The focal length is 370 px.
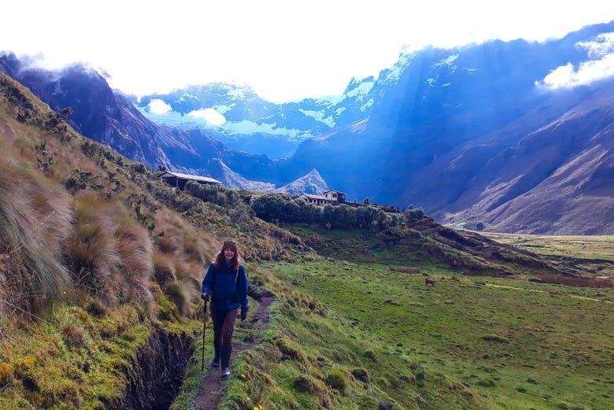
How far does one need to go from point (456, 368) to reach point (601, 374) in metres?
10.9

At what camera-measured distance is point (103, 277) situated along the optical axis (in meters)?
8.22

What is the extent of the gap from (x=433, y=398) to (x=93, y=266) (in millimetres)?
14547

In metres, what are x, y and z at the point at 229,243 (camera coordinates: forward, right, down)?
(8.03, -1.70, 0.85)

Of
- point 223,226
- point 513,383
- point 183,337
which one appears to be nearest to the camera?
point 183,337

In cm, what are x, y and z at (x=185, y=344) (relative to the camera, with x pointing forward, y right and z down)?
(983, -326, 374)

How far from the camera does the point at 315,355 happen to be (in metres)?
13.9

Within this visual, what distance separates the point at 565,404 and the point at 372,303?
65.4ft

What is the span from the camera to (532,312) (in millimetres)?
41438

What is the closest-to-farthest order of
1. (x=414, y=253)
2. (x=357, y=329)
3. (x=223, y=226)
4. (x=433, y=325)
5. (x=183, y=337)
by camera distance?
(x=183, y=337), (x=357, y=329), (x=433, y=325), (x=223, y=226), (x=414, y=253)

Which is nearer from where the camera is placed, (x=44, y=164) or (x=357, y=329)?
(x=44, y=164)

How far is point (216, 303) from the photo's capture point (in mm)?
7934

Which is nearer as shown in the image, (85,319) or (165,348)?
(85,319)

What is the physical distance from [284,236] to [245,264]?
42765 mm

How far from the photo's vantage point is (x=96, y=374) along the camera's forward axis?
607 cm

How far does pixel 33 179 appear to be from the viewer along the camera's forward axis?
25.7ft

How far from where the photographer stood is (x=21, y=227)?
634 centimetres

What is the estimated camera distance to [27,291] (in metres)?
5.99

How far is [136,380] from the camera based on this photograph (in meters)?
6.95

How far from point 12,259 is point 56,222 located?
1905 millimetres

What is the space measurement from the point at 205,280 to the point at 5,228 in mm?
3570

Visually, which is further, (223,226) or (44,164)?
(223,226)

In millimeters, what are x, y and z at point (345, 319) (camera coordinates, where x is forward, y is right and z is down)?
(28234, 2941, 8794)
